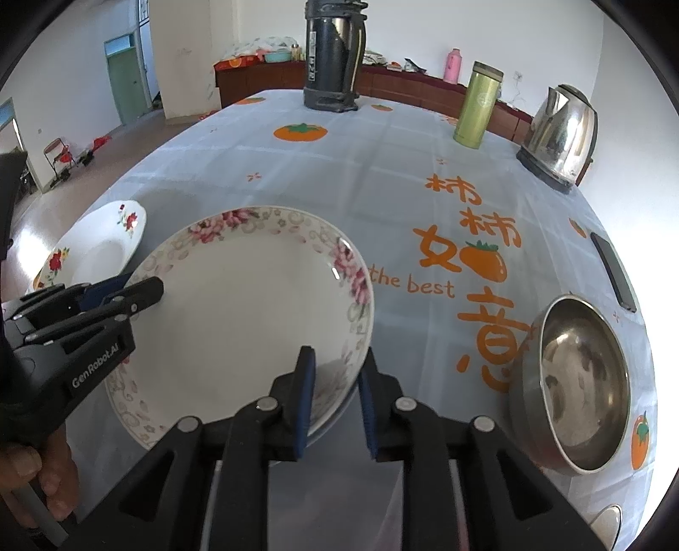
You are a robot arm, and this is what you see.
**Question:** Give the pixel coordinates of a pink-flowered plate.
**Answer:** <246, 305>

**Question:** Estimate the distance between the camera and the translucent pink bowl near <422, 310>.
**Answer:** I can't spot any translucent pink bowl.

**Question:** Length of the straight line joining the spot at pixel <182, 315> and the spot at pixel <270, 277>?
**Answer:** Approximately 7.0 cm.

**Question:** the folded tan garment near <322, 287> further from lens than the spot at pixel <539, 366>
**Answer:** I can't see the folded tan garment here.

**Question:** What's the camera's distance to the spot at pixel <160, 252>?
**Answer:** Approximately 16.7 cm.

